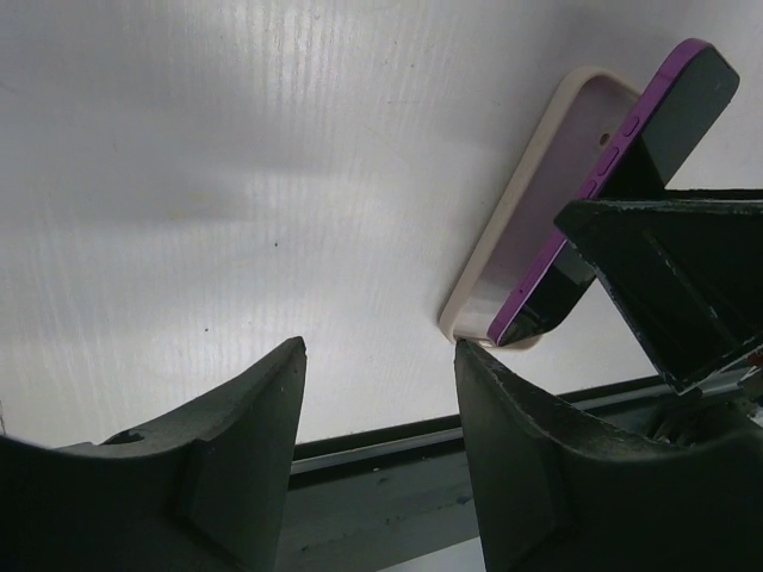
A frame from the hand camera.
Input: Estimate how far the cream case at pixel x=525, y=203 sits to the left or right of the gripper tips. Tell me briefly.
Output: I'd say 7.1 cm to the right.
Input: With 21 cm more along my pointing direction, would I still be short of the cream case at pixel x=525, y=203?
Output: No.
